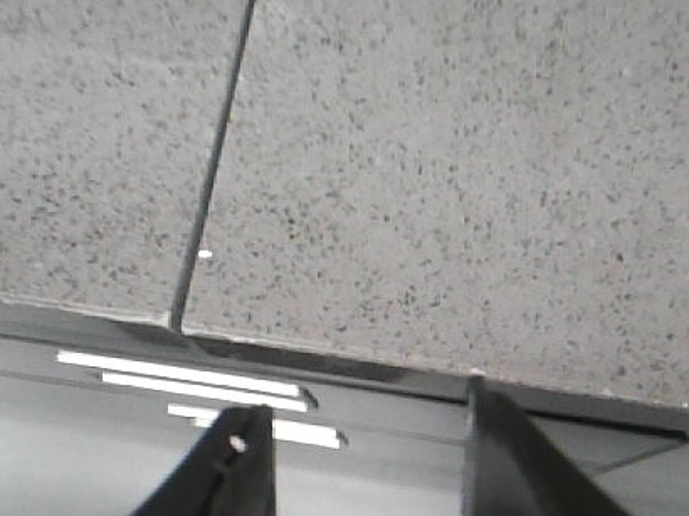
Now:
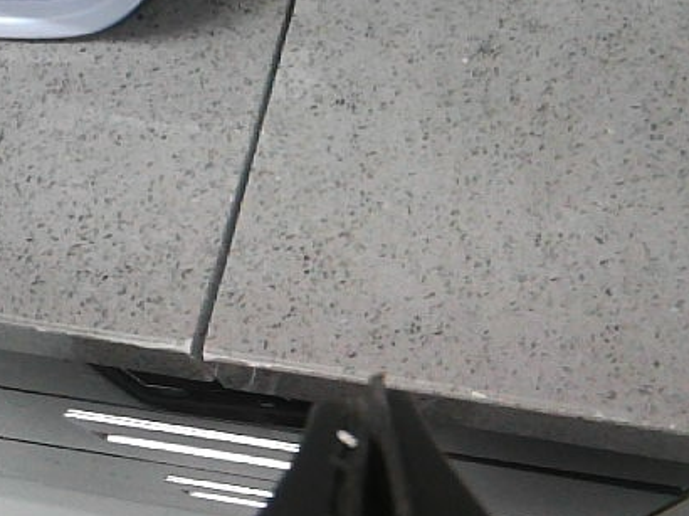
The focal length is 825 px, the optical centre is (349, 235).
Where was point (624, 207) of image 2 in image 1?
[639, 160]
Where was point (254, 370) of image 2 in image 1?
[237, 345]
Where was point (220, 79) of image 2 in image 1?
[192, 15]
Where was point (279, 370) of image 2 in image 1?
[264, 345]
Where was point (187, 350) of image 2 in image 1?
[165, 324]
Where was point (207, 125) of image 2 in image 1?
[179, 69]
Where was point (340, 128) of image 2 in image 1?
[326, 72]
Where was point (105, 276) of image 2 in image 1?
[73, 243]
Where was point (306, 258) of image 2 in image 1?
[291, 221]
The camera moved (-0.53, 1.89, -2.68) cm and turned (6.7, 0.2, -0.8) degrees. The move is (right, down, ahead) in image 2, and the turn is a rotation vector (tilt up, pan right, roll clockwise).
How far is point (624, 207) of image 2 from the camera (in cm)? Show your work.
Same point in image 1: (639, 160)
Lens distortion: small
Corrected for the turn = (639, 160) rotated by (-6.7, -0.2, 0.8) degrees = (635, 261)
Shift in y = 261 - 207 = 54 px
Pixels from centre = 261 - 235 = 26 px
Depth = (focal length * move down - pixels from centre * move ahead) / shift = (825 * 1.89 - 26 * (-2.68)) / 54 = (1559.25 - (-69.68)) / 54 = 1628.93 / 54 = 30.2 cm
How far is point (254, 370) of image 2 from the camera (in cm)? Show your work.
Same point in image 1: (237, 345)
Lens distortion: small
Corrected for the turn = (237, 345) rotated by (-6.7, -0.2, 0.8) degrees = (229, 444)
Shift in y = 444 - 370 = 74 px
Pixels from centre = 444 - 235 = 209 px
Depth = (focal length * move down - pixels from centre * move ahead) / shift = (825 * 1.89 - 209 * (-2.68)) / 74 = (1559.25 - (-560.12)) / 74 = 2119.37 / 74 = 28.6 cm
